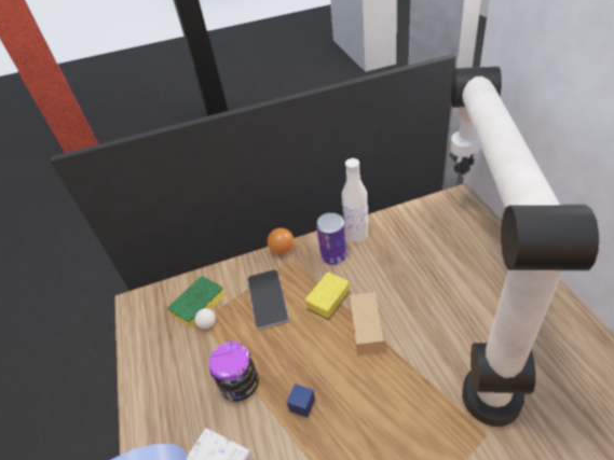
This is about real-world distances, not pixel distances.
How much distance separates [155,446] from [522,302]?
47.0 cm

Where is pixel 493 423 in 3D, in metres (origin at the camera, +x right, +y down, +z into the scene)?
(0.333, 0.346, 0.817)

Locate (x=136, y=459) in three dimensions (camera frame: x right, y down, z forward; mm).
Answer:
(-144, 194, 405)

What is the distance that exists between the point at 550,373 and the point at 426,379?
239 mm

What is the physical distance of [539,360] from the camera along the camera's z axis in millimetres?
905

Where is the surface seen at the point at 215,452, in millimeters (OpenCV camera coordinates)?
(-127, 313, 664)

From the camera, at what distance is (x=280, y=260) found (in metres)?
1.183

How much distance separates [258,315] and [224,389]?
20.6 cm

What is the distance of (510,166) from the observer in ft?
2.117

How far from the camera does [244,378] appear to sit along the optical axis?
879mm

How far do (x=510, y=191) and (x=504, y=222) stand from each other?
2.24 inches

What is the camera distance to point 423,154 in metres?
1.382

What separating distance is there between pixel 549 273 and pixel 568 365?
17.68 inches

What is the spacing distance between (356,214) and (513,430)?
0.560 m

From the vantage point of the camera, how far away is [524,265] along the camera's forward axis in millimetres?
539

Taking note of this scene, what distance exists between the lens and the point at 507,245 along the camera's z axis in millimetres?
569

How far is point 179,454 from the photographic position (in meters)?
0.432

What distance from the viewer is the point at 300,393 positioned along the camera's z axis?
879mm
